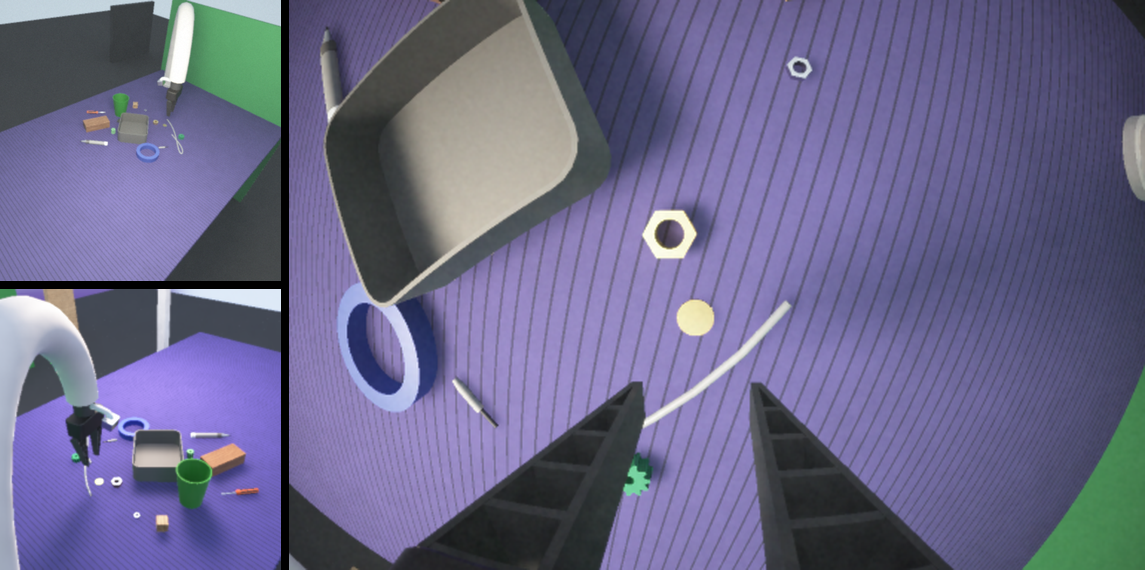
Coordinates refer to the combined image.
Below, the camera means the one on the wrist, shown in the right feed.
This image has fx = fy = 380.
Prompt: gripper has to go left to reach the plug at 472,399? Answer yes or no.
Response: yes

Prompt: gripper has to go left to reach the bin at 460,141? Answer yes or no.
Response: yes

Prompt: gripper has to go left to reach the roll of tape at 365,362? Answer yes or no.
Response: yes

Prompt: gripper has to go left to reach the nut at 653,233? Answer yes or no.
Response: yes

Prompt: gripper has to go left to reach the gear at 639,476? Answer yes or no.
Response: yes

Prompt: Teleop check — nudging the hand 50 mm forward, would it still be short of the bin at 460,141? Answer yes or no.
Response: yes

